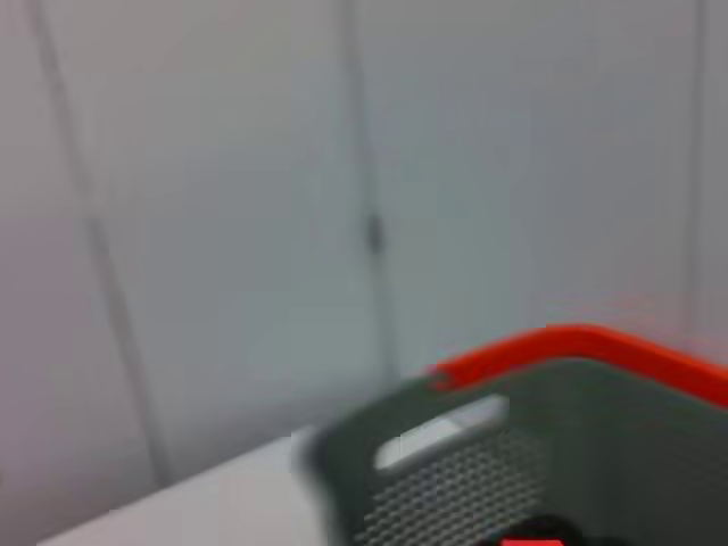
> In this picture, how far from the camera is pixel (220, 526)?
about 67.0 centimetres
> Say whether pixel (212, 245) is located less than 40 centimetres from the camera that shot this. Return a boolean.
false
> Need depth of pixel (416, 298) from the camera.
about 86.1 centimetres
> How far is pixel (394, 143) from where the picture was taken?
about 78.1 centimetres
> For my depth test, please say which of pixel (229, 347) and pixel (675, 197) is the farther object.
pixel (675, 197)
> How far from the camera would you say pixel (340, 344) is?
about 85.5 centimetres
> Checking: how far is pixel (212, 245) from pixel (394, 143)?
about 23.3 centimetres
